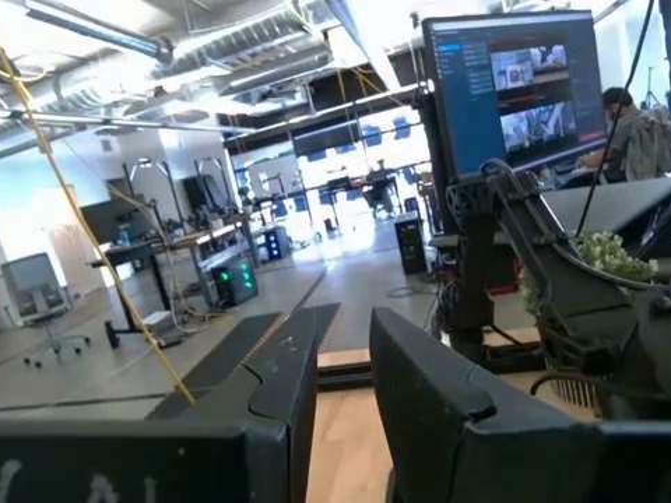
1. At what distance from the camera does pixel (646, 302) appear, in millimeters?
316 millimeters.
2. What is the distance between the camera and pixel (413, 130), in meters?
5.301 meters.
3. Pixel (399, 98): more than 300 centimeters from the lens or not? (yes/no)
Yes.
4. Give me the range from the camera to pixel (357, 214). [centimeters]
539.9 centimeters.
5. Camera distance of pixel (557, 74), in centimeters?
124.2 centimeters.
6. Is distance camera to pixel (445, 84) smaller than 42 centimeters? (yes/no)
No.
